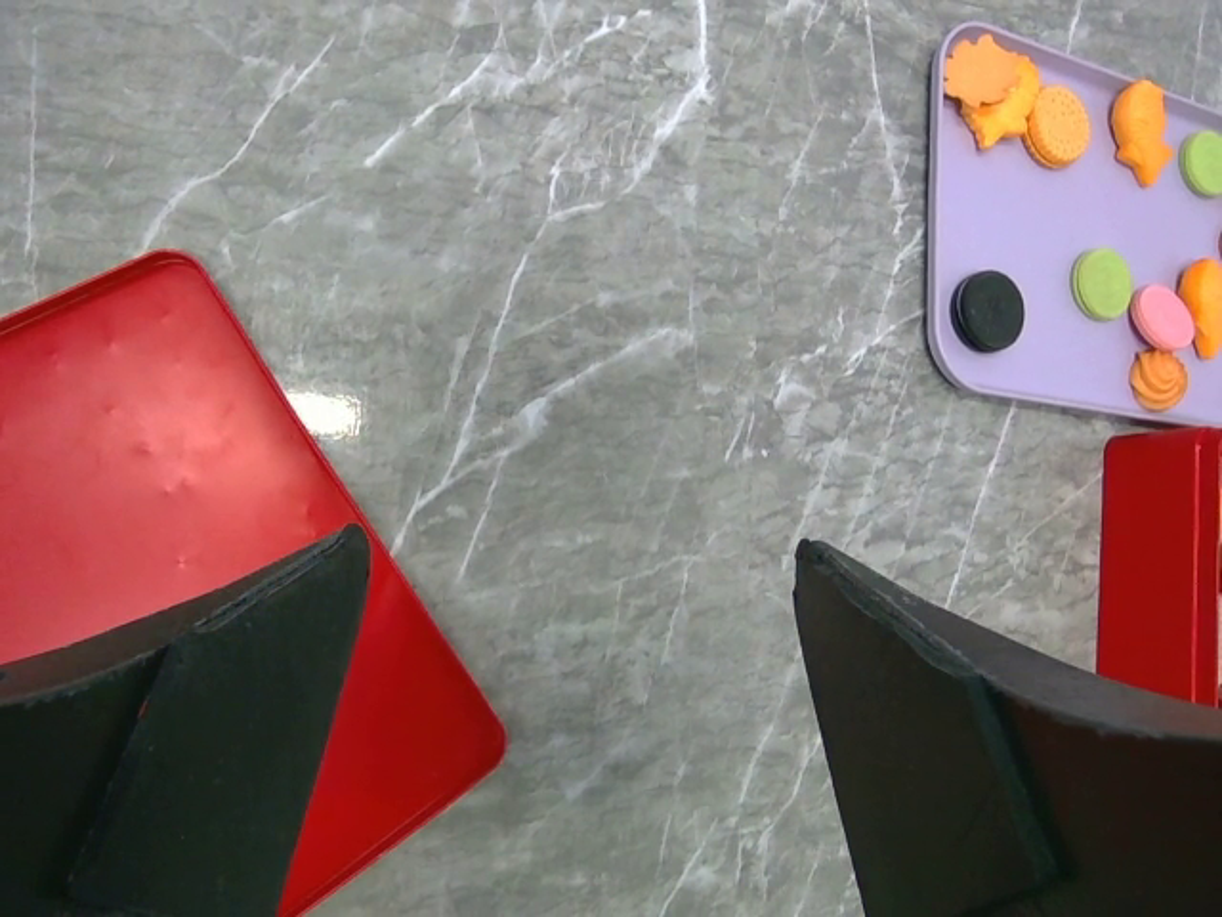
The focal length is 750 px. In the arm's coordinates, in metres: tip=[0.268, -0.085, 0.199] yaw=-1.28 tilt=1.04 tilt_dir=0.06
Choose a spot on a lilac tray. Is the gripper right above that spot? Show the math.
Lilac tray: pixel (1007, 214)
Going straight down, the gripper lands at: (442, 550)
Offset right in the picture ~ 0.323 m
Offset up in the picture ~ 0.202 m
Picture right, in the arm's axes = (cos(yaw), sin(yaw)) = (cos(-1.28), sin(-1.28)) = (0.287, -0.958)
Picture up, in the arm's axes = (-sin(yaw), cos(yaw)) = (0.958, 0.287)
Move = offset right * picture right + offset up * picture up = 0.323 * (0.287, -0.958) + 0.202 * (0.958, 0.287) = (0.286, -0.251) m
Goal = tip + move = (0.268, -0.085) + (0.286, -0.251) = (0.554, -0.336) m
Length of the move = sqrt(0.286**2 + (-0.251)**2) = 0.381 m
Lined up (within 0.02 m)? 0.381 >= 0.02, so no
